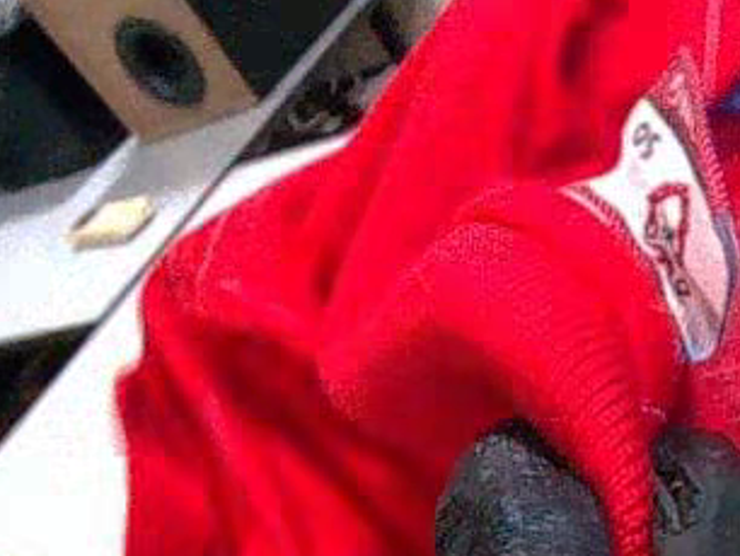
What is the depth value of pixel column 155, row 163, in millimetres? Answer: It's about 1122 millimetres away.
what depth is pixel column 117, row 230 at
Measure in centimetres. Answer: About 99.0 centimetres.
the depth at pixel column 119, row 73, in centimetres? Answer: About 114.7 centimetres from the camera.
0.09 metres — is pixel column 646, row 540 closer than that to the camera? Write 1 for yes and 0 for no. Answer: 1
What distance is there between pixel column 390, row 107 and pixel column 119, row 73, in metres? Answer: Estimated: 1.039 metres.
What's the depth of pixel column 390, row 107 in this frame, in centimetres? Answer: Depth: 16.1 centimetres.
